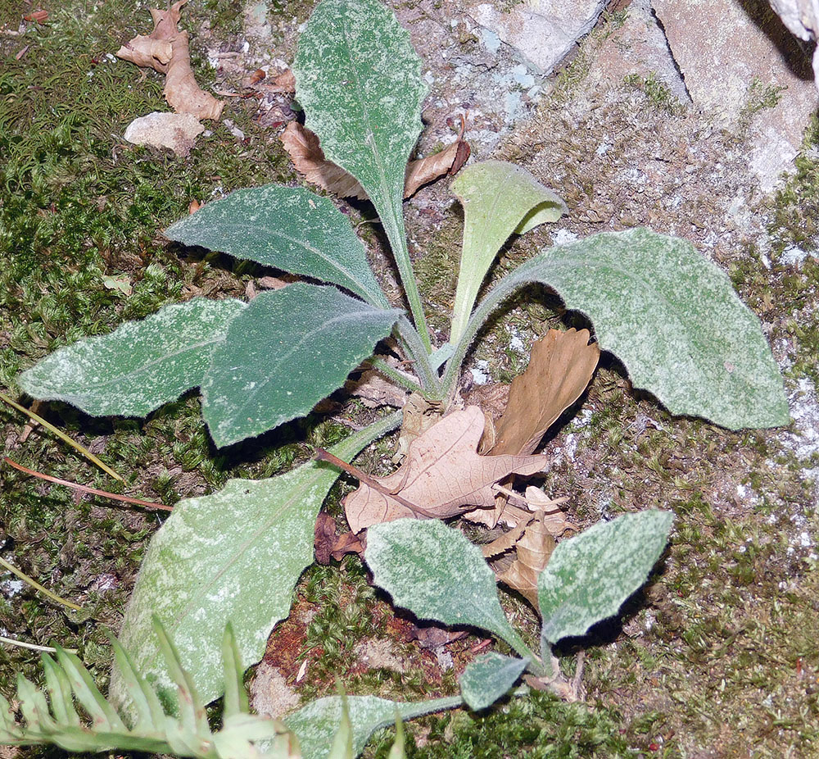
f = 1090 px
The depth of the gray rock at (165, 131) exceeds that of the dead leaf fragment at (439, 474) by 7.0 centimetres.
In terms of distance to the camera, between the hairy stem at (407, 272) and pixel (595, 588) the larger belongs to the hairy stem at (407, 272).
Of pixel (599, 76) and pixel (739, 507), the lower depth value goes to pixel (739, 507).
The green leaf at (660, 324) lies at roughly 29.4 centimetres from the camera.
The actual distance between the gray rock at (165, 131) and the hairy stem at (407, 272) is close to 11.2 centimetres.
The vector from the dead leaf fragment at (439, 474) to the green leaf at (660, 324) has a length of 7.5 centimetres.
